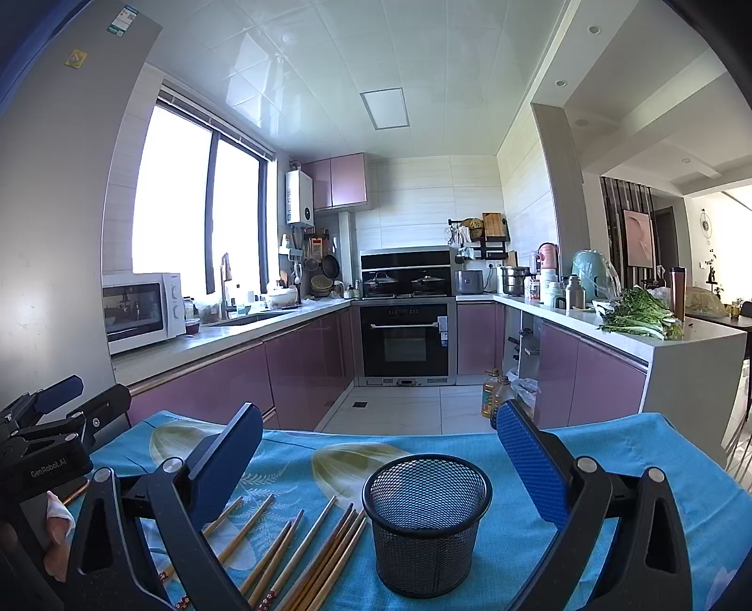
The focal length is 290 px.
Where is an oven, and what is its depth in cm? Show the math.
Position in the image: (405, 338)
Endpoints: (356, 341), (456, 340)
Span in pixels = sqrt((456 - 356)^2 + (341 - 340)^2) = 100 px
Physical span: about 88.7 cm
Depth = focal length * physical span / span in pixels = 290 * 88.7 / 100 = 257.2 cm
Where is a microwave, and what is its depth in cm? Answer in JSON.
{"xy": [144, 310], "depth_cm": 74.4}
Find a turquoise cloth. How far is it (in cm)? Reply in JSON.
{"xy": [304, 467], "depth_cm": 33.6}
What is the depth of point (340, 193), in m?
2.710
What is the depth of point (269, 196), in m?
2.327
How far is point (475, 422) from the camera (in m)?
1.814
